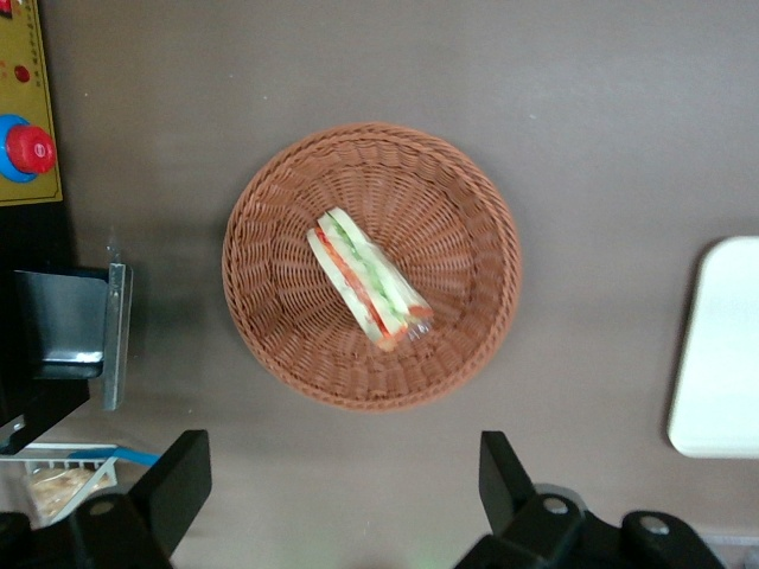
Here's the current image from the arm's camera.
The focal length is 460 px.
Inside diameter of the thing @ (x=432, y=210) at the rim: 0.27 metres
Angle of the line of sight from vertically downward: 16 degrees
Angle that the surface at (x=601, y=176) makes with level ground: 0 degrees
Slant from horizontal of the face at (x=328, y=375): 56 degrees
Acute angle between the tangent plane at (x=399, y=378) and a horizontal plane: 55 degrees
